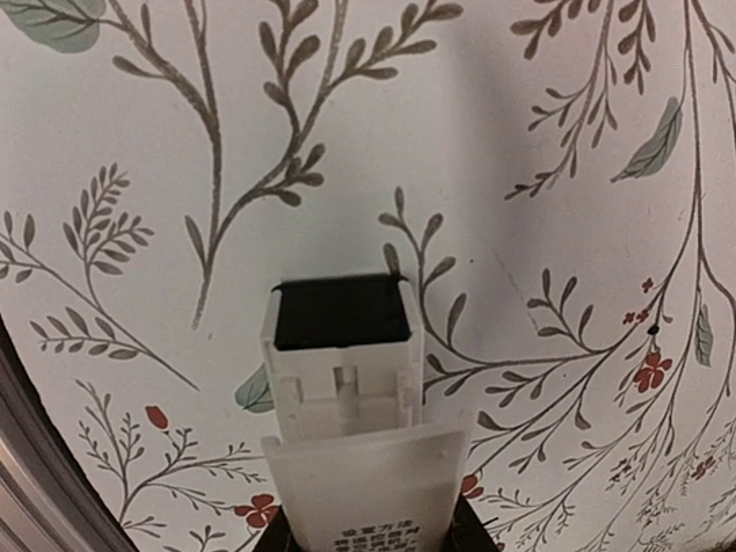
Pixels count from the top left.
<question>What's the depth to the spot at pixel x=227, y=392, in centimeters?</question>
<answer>About 11.1cm from the camera.</answer>
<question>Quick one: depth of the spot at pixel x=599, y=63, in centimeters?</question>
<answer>Maybe 8.4cm.</answer>
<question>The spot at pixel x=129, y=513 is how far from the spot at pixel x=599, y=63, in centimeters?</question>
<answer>It's about 19.1cm.</answer>
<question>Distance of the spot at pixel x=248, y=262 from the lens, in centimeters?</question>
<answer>Close to 9.7cm.</answer>
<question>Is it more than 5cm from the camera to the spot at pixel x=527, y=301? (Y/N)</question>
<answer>Y</answer>
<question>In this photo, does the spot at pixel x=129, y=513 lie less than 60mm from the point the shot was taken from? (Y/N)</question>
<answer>N</answer>
